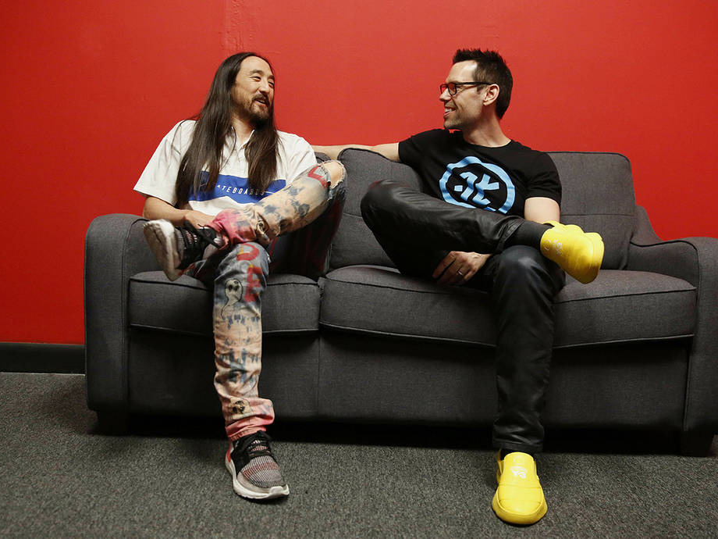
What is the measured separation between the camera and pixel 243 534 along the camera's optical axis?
100 centimetres

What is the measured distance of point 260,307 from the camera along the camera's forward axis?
4.12 feet

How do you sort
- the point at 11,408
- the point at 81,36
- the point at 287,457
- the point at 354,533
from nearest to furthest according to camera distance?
the point at 354,533 → the point at 287,457 → the point at 11,408 → the point at 81,36

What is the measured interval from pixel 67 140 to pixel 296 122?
0.91m

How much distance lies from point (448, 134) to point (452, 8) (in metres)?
0.64

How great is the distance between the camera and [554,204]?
65.3 inches

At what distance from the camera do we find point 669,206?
2234mm

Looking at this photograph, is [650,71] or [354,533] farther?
[650,71]

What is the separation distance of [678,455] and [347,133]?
1.58 metres

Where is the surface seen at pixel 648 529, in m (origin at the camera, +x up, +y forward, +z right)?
(-0.51, 1.08, 0.57)

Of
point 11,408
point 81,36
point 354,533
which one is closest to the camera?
point 354,533

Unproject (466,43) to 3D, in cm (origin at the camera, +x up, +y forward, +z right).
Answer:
(90, 217, 43)

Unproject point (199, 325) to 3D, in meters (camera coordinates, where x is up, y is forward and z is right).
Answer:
(-0.14, 1.37, -0.40)

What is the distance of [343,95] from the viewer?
7.20 feet

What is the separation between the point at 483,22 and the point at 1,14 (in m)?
1.89

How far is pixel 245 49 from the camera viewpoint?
2161 mm

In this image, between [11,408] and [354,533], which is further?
[11,408]

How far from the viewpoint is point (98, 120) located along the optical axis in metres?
2.13

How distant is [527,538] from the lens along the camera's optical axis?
1035 millimetres

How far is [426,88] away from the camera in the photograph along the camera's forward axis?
2194 millimetres

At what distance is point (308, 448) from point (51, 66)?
70.7 inches

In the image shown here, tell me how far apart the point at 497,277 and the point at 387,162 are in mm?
813
